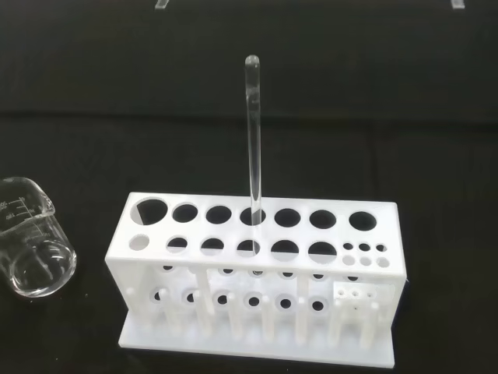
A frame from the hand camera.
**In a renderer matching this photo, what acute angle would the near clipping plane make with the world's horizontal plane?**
43°

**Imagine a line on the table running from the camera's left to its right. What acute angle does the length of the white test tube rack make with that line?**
6°

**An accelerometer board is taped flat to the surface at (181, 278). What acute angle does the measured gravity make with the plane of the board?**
83°

